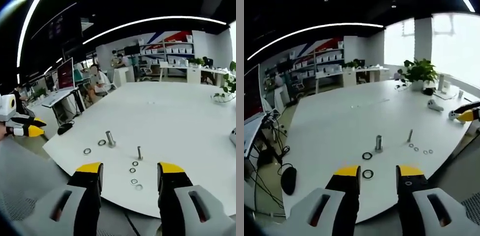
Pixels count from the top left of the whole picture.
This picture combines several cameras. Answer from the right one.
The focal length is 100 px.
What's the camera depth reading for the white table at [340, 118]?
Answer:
roughly 23.4 inches
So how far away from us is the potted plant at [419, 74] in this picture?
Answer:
roughly 33.5 inches
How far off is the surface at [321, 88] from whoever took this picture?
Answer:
roughly 168.1 inches
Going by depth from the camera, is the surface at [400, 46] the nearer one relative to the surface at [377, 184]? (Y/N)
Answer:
N
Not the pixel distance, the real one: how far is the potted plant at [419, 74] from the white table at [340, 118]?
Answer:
roughly 33.4 inches
